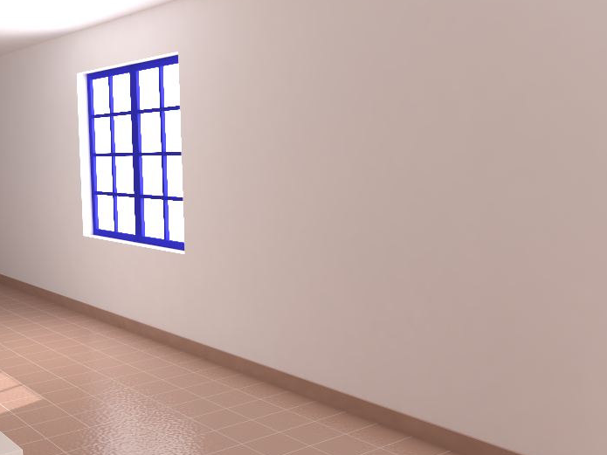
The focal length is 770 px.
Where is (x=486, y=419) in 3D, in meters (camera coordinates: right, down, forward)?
(0.83, 0.87, 3.60)

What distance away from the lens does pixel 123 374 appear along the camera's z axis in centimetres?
505

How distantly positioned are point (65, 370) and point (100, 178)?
223cm

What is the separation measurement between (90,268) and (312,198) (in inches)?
122

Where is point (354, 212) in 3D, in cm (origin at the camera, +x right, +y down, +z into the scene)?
(27, -8, 414)

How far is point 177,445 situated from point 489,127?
6.99 ft

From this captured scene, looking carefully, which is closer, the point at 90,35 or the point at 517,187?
the point at 517,187

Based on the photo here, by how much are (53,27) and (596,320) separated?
497cm

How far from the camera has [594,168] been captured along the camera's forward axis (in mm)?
3084

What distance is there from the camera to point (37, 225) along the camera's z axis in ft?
25.1

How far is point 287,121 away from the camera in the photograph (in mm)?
4496

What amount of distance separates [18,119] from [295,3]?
14.8 ft

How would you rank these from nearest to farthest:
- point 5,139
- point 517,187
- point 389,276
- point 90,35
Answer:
point 517,187, point 389,276, point 90,35, point 5,139

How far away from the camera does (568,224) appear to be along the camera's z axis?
319 centimetres

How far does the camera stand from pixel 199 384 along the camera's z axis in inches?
190

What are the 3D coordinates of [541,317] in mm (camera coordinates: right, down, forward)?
(999, 376, 3327)

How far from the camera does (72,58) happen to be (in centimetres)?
671

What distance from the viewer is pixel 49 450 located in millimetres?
3793

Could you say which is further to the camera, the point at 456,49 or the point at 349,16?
the point at 349,16

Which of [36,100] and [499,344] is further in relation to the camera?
[36,100]

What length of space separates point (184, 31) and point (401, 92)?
2068 mm

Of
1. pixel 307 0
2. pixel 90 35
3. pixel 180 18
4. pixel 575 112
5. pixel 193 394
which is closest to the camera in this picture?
pixel 575 112

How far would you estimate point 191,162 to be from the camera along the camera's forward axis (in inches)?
210
